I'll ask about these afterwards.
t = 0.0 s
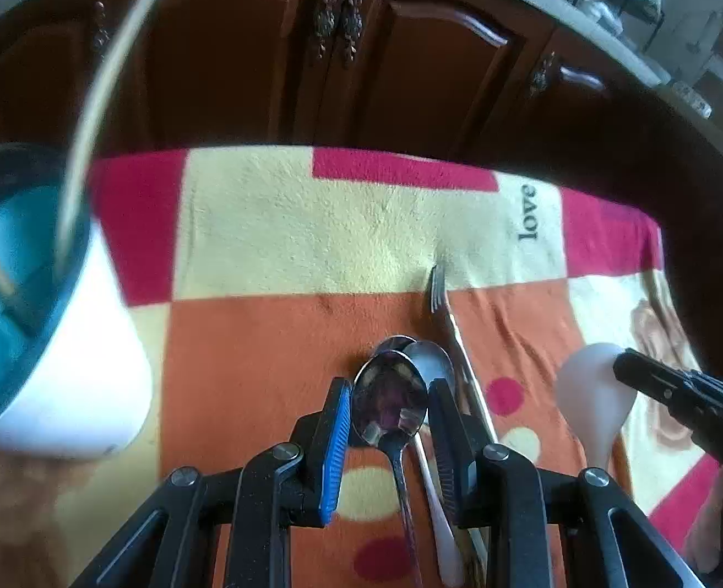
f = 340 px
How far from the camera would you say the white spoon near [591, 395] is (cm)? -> Close to 15.5 centimetres.
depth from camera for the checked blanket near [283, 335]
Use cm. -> Around 21.0 centimetres.
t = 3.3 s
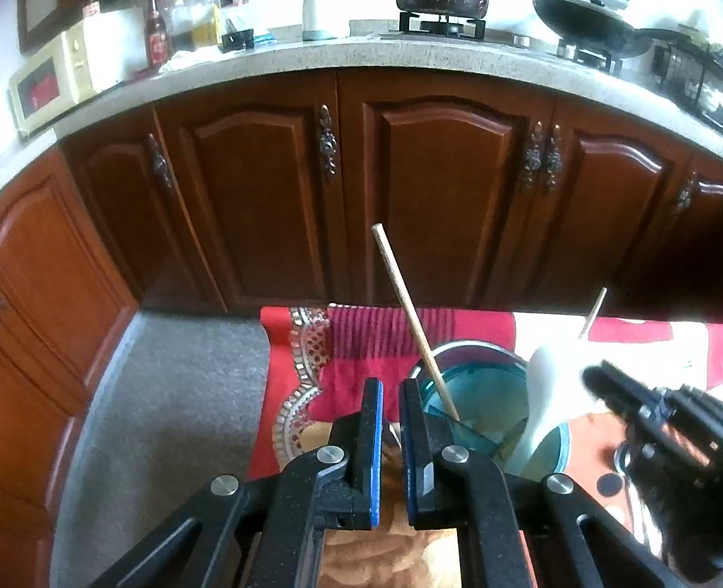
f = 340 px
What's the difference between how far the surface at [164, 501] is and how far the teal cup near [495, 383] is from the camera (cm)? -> Just about 43.9 centimetres.
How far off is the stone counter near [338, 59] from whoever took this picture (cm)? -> It's roughly 47.2 centimetres from the lens.
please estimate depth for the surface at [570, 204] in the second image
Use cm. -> Close to 62.5 centimetres.
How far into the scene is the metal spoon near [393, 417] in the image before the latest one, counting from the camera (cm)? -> The camera is 11.9 centimetres from the metal spoon near [393, 417] in the image before the latest one.
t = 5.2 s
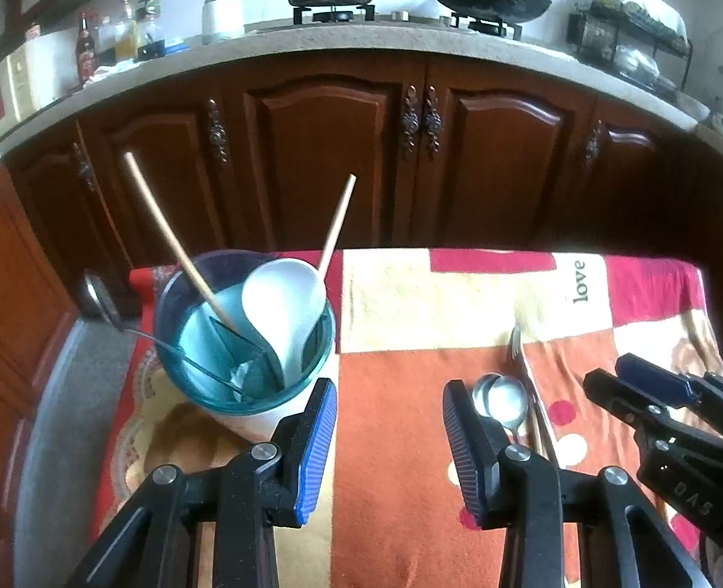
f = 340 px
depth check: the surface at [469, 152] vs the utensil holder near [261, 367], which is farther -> Farther: the surface at [469, 152]
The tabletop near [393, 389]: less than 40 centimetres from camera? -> yes
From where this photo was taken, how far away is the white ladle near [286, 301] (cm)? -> Estimated at 22.2 centimetres.
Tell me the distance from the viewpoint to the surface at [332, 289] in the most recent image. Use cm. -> Somewhere near 35.9 centimetres.
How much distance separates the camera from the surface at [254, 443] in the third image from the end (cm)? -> About 16.9 centimetres from the camera.
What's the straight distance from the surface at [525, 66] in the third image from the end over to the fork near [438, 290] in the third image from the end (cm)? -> Just about 60.5 centimetres.
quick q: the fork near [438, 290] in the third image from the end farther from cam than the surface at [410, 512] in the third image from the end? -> yes
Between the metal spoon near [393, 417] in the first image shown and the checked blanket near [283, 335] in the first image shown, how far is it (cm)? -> About 11.1 centimetres apart.
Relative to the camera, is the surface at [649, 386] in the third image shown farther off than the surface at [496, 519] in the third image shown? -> yes
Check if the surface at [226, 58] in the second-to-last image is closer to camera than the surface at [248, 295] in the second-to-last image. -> yes
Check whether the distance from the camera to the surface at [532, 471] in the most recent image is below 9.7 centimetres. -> yes
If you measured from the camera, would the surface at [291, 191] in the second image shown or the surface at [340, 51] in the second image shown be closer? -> the surface at [340, 51] in the second image shown
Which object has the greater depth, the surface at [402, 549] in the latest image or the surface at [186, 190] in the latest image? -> The surface at [186, 190] in the latest image, it's more distant.
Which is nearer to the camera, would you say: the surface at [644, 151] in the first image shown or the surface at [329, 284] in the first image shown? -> The surface at [329, 284] in the first image shown is nearer the lens.
